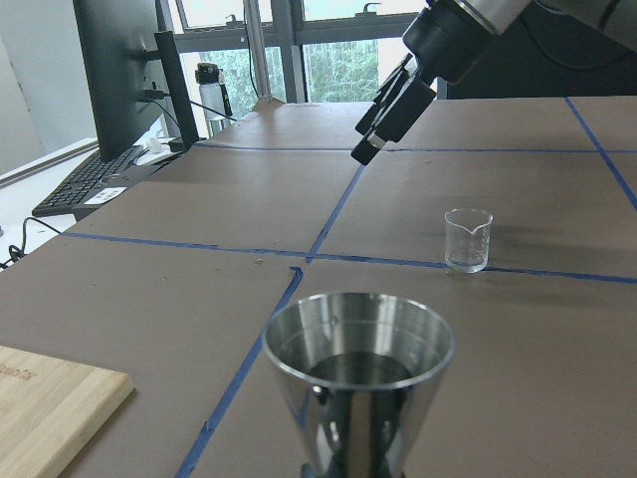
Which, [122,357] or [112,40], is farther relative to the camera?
[112,40]

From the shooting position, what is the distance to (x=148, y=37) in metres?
1.061

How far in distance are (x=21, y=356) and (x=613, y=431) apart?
0.497m

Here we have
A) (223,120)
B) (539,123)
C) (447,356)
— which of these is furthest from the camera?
(223,120)

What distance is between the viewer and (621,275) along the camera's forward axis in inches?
19.04

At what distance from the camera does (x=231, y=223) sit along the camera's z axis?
67.5 cm

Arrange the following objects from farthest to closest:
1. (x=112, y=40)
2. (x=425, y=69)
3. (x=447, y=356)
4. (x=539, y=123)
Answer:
1. (x=539, y=123)
2. (x=112, y=40)
3. (x=425, y=69)
4. (x=447, y=356)

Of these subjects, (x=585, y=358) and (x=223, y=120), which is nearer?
(x=585, y=358)

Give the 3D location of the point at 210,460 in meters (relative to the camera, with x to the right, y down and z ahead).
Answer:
(-0.079, 0.159, 0.336)

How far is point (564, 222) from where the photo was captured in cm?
58.9

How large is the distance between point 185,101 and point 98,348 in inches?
29.86

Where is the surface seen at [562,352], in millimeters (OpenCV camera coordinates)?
(210, 95, 398)

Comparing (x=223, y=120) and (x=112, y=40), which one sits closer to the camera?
(x=112, y=40)

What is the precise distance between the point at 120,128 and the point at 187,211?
0.995 ft

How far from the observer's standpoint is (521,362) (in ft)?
1.282

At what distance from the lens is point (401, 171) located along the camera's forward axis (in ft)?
2.605

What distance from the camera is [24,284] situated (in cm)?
57.7

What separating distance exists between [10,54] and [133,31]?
1.295 meters

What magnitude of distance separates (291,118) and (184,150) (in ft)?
0.941

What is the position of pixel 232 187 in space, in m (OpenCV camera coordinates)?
(-0.150, -0.093, 0.800)

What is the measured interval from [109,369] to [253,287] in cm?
17.4

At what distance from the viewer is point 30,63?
6.382 ft

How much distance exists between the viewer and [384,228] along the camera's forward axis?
2.038 ft
